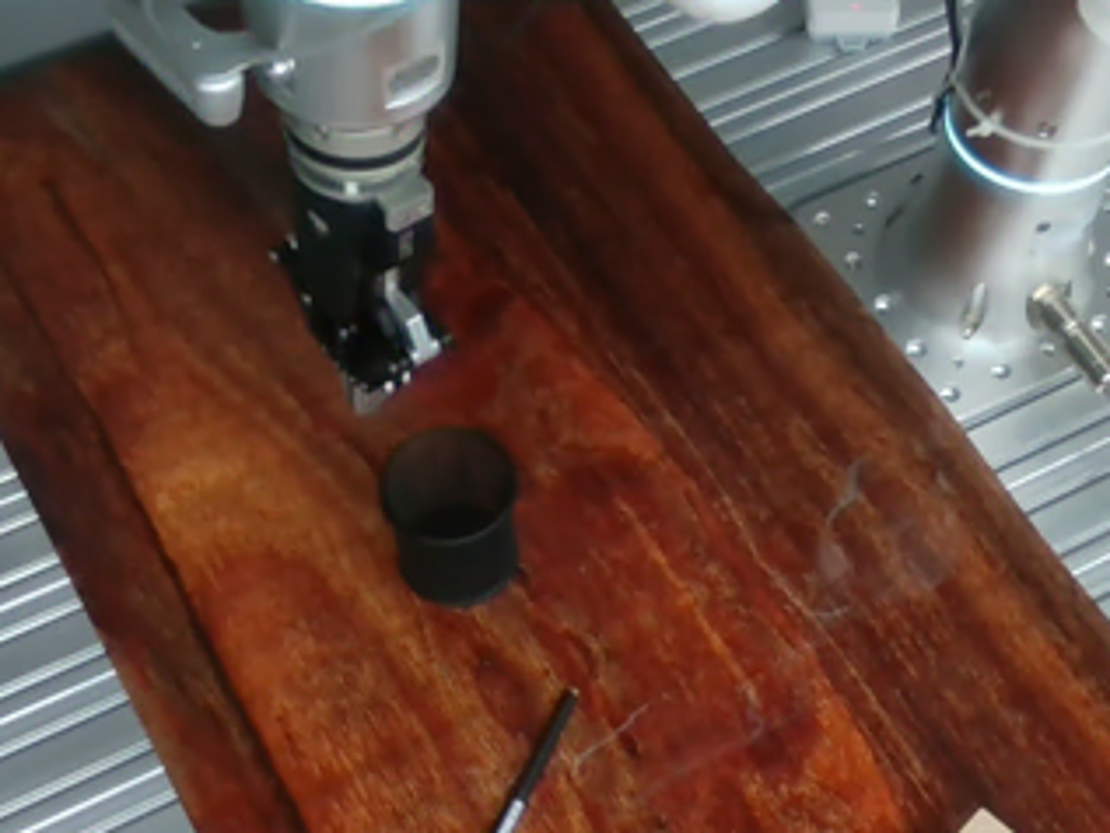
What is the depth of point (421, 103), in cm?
75.9
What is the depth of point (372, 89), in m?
0.74
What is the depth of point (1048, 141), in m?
1.04
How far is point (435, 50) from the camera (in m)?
0.74
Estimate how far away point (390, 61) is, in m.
0.73
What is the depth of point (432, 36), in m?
0.73
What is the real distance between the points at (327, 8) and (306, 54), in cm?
2.3
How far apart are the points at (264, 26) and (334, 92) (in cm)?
4.1
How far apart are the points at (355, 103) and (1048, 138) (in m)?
0.50
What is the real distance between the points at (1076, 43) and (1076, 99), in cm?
4.6
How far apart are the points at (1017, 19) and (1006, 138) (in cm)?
8.6
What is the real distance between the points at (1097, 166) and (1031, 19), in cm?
13.2
